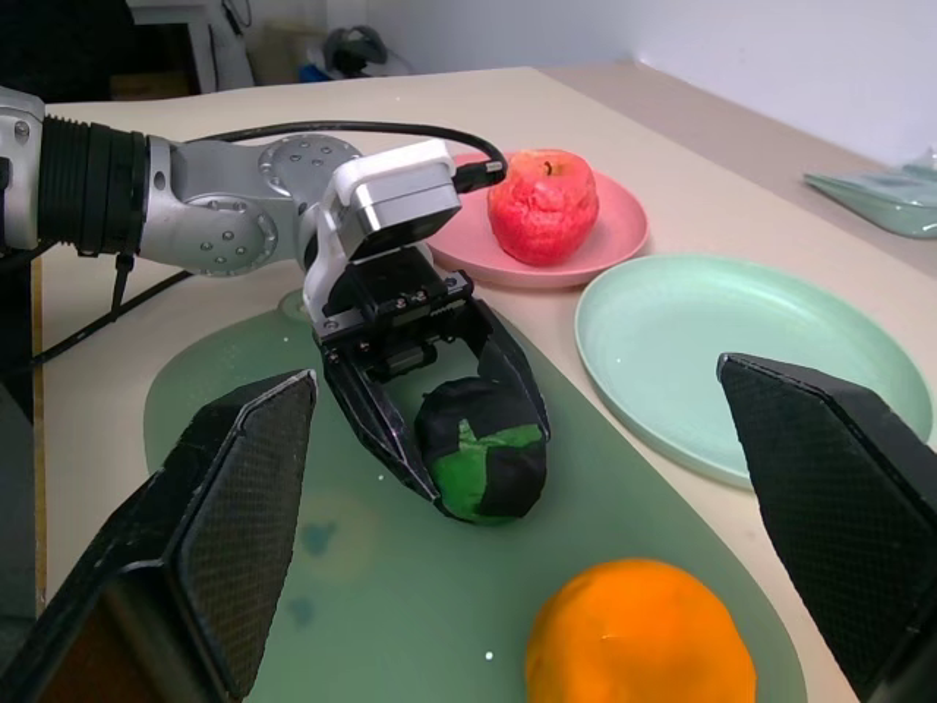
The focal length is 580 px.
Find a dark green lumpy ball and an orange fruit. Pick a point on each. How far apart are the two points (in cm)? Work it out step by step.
Dark green lumpy ball: at (483, 443), depth: about 22.3 cm
Orange fruit: at (633, 633), depth: about 17.1 cm
Difference in the image plane: about 6.4 cm
Depth difference = 22.3 - 17.1 = 5.2 cm
Distance = sqrt(difference in the image plane^2 + depth difference^2) = sqrt(6.4^2 + 5.2^2) = 8.2 cm
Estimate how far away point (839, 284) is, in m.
0.428
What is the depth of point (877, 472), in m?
0.064
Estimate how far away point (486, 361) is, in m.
0.276
